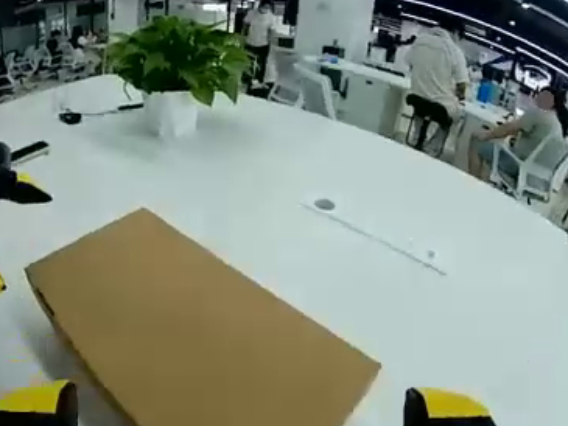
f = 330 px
Where along the depth axis is pixel column 190, row 403, counting from the camera? (Unit: cm) -> Estimated at 17.6 cm.
If I'm looking through this camera, how far away is pixel column 483, row 381? (Unit: cm) -> Around 32.3 cm.
Determine whether pixel column 352, row 44 is positioned at a distance of less than 400 cm from the camera. Reply YES or NO. -> NO
Could you check if pixel column 241, row 173 is closer to the camera than 110 cm? Reply YES or NO. -> YES
Compute the depth of pixel column 333, row 373 in camera coordinates. (Unit: cm) -> Depth: 21.5 cm.
For the log: distance between pixel column 352, row 44 and pixel column 483, row 381? (Unit: cm) -> Roughly 544.2 cm in a straight line.
Need to know the nearer one: pixel column 229, row 118 or pixel column 396, row 227. -> Pixel column 396, row 227 is closer to the camera.
